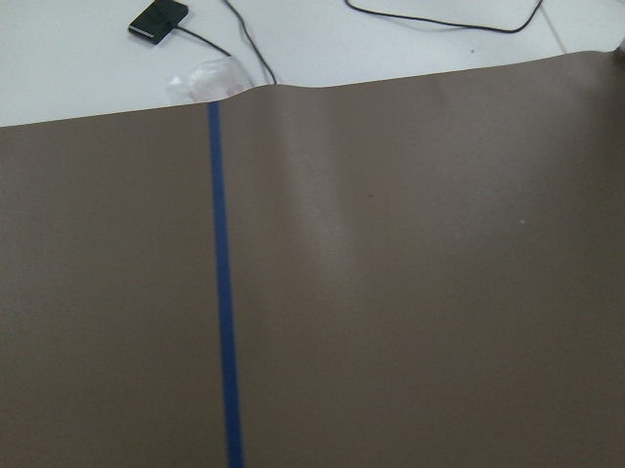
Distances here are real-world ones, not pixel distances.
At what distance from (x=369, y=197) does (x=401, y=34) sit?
0.31 meters

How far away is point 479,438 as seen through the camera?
27.3 centimetres

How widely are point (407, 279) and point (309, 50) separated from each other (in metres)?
0.36

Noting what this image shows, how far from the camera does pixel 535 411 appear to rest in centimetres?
27.9

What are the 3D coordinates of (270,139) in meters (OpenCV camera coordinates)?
(-0.035, -0.082, 0.385)

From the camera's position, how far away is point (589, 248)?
1.082ft

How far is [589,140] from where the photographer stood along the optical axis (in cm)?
37.4

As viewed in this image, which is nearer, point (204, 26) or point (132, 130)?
point (132, 130)

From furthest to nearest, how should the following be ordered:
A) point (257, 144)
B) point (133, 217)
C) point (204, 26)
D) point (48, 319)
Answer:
point (204, 26) > point (257, 144) > point (133, 217) > point (48, 319)

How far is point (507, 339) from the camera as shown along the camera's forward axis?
11.84 inches

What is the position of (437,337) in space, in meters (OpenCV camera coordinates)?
(0.084, 0.068, 0.303)

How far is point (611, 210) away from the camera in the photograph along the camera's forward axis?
34.4cm

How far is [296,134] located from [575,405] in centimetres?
28.3

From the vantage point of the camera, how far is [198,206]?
0.36 metres

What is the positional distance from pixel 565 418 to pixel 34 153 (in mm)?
446

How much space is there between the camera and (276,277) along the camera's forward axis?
326 millimetres

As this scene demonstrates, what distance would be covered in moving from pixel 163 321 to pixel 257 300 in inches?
2.59

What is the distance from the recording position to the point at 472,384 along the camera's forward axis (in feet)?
0.95

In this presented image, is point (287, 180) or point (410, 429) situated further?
point (287, 180)

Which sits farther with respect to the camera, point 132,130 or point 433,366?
point 132,130

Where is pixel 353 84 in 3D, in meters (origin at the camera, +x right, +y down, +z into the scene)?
(0.037, -0.139, 0.414)

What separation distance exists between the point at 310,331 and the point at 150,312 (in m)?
0.11

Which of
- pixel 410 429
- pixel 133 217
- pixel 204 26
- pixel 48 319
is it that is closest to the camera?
pixel 410 429
